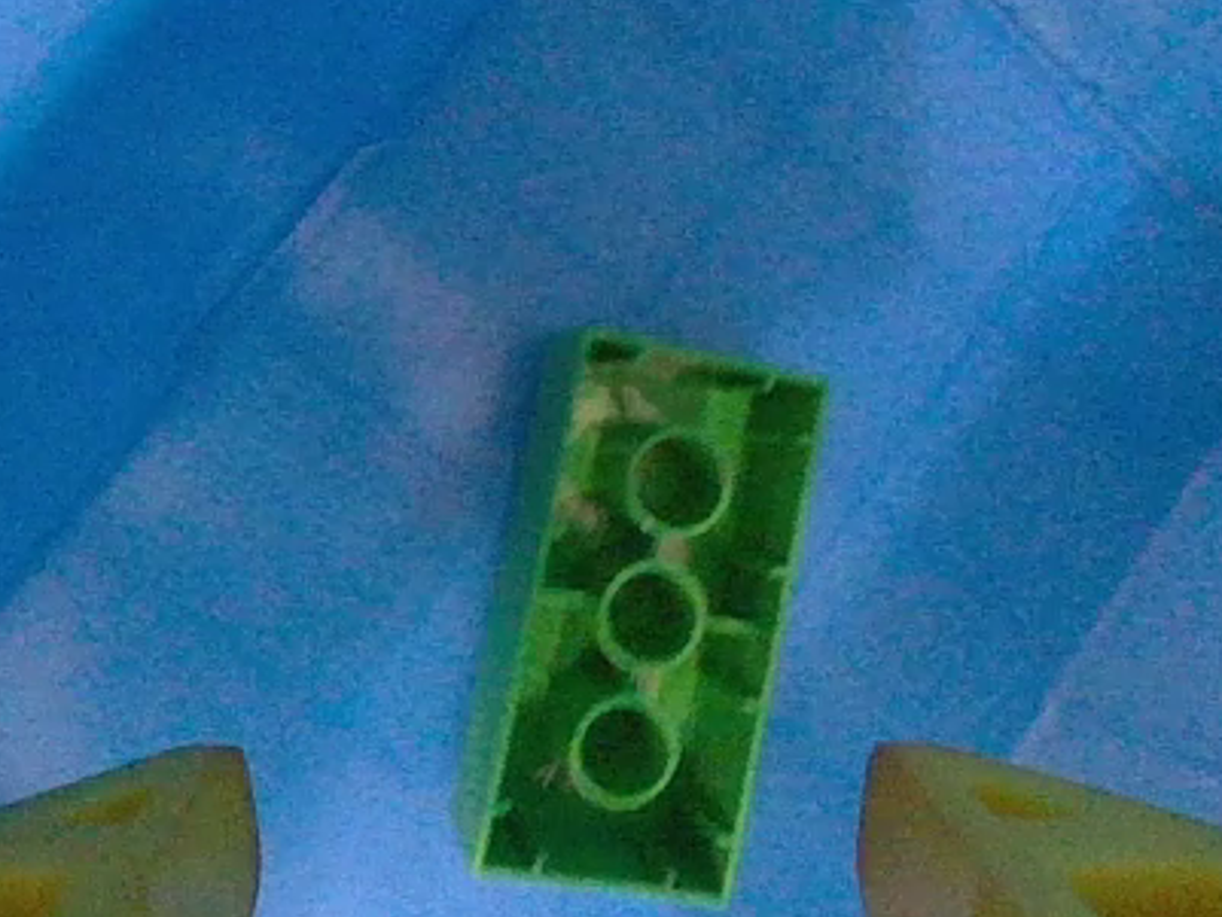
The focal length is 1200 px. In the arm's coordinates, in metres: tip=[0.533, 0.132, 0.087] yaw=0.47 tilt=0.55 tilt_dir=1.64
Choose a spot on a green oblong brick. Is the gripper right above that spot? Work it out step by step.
Green oblong brick: pixel (644, 607)
Spot straight below the gripper: (441, 648)
Error right in the image ≈ 0.023 m
Error up in the image ≈ 0.006 m
Image right, in the arm's axes = (cos(yaw), sin(yaw)) = (cos(0.47), sin(0.47)) = (0.892, 0.453)
Image up, in the arm's axes = (-sin(yaw), cos(yaw)) = (-0.453, 0.892)
Move = error right × image right + error up × image up = 0.023 × (0.892, 0.453) + 0.006 × (-0.453, 0.892) = (0.018, 0.016) m
Target = tip + move = (0.533, 0.132) + (0.018, 0.016) = (0.551, 0.148) m
Distance to move = √(0.018² + 0.016²) = 0.024 m
Lined up (within 0.02 m)? 0.024 ≥ 0.02, so no
